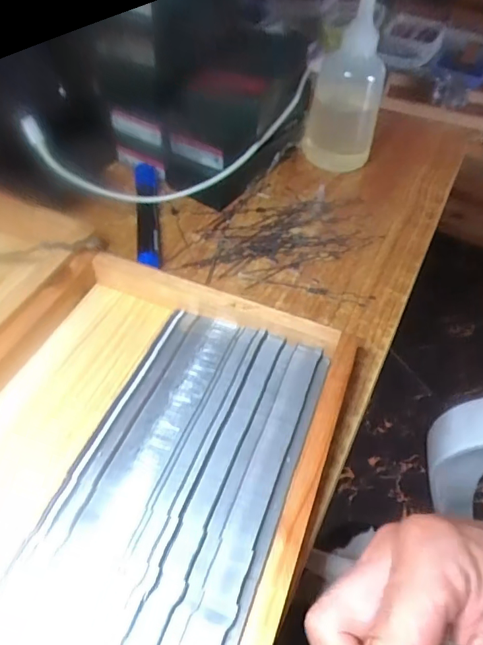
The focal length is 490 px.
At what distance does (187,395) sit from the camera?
0.29 m

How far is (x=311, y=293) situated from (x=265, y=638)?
0.23 meters

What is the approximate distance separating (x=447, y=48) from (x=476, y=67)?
5.82 inches

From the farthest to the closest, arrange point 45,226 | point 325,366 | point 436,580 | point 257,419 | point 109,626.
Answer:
point 45,226 → point 325,366 → point 257,419 → point 109,626 → point 436,580

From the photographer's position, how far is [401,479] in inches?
41.96

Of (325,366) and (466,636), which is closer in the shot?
(466,636)

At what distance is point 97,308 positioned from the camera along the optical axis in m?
0.33

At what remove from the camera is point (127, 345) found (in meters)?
0.32

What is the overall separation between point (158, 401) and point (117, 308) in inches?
3.34

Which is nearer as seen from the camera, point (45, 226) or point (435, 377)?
point (45, 226)

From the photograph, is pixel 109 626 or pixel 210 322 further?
pixel 210 322

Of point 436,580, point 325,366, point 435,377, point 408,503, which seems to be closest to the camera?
point 436,580

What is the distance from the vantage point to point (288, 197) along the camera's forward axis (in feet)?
1.44

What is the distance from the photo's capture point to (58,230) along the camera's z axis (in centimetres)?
35.4

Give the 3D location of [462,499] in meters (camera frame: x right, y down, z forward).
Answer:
(0.247, 0.198, 0.546)

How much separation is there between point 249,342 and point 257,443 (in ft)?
0.23

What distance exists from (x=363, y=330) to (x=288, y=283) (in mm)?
66

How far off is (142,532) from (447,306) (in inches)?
54.87

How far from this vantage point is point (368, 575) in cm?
20.4

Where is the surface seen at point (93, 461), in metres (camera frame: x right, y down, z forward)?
(-0.079, 0.074, 0.258)

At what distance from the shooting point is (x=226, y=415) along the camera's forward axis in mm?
274

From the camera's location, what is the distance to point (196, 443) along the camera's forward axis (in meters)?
0.26

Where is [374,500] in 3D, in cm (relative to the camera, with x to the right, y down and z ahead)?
(27.9, 37.4, 102.3)
